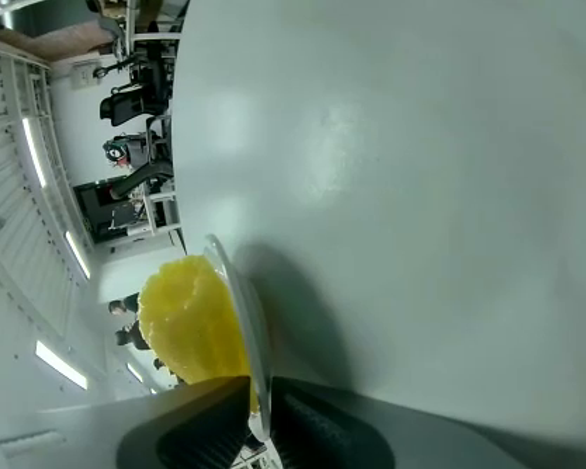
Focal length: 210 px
**How far back from the lens is the surface at (166,188)? Report lengths in m. Return JSON.**
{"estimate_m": 3.10}

**Need depth of the surface at (101,289) from the camera. Report lengths in m. Return JSON.**
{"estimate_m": 3.34}

**what is distance of the surface at (94,124) to the camera
Report lengths in m. Return JSON.**
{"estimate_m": 3.15}

